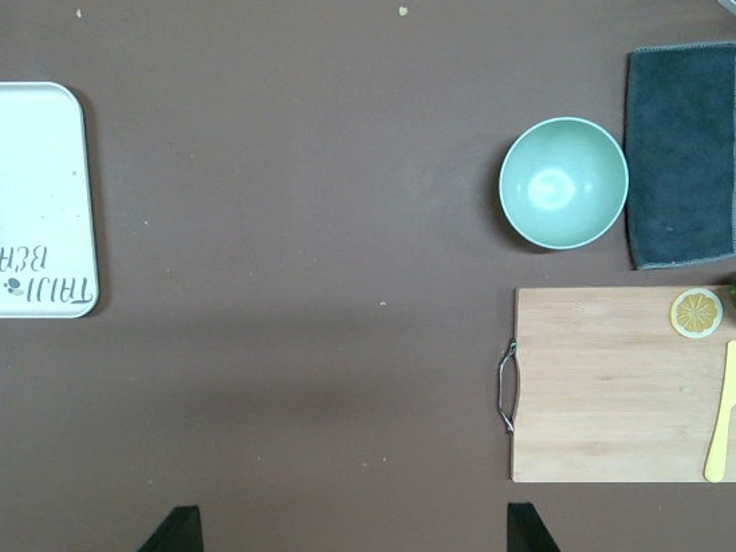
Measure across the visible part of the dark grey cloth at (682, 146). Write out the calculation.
Real span ≈ 23.9 cm
Opposite edges: (680, 266), (684, 44)
Span in the image = √((684 − 680)² + (266 − 44)²) = 222 px
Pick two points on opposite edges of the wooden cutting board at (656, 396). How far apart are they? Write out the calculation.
Real span ≈ 23.6 cm
Opposite edges: (656, 287), (656, 481)
Span in the image = 481 − 287 = 194 px
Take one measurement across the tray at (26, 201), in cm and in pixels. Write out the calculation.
Real span ≈ 26.9 cm
Opposite edges: (29, 82), (29, 318)
Span in the image = 318 − 82 = 236 px
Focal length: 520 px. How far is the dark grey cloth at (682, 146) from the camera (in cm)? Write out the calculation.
Distance = focal length × real span / span in the image = 520 × 23.9 / 222 = 56.0 cm
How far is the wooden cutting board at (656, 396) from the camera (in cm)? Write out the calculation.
Distance = focal length × real span / span in the image = 520 × 23.6 / 194 = 63.3 cm
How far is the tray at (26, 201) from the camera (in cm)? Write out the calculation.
Distance = focal length × real span / span in the image = 520 × 26.9 / 236 = 59.3 cm
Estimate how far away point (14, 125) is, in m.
0.586
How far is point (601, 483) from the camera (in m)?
0.633
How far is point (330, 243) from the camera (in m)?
0.600
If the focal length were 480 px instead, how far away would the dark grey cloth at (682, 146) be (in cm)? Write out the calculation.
Distance = focal length × real span / span in the image = 480 × 23.9 / 222 = 51.7 cm
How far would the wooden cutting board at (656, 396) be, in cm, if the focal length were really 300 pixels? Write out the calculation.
Distance = focal length × real span / span in the image = 300 × 23.6 / 194 = 36.5 cm
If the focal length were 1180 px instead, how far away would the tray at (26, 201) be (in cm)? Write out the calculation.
Distance = focal length × real span / span in the image = 1180 × 26.9 / 236 = 134.5 cm
